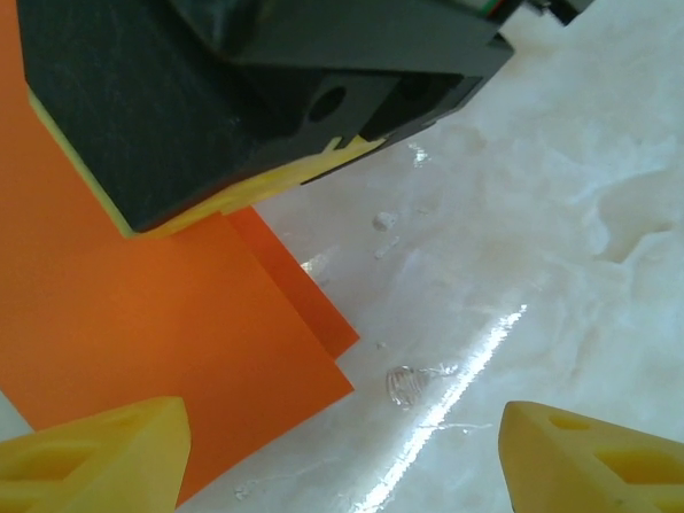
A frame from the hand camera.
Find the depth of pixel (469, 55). 3 in
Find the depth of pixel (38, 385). 5 in
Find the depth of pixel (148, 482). 3 in
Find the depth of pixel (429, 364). 6 in
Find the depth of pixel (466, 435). 6 in
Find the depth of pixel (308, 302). 6 in
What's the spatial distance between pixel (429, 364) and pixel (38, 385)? 5 in
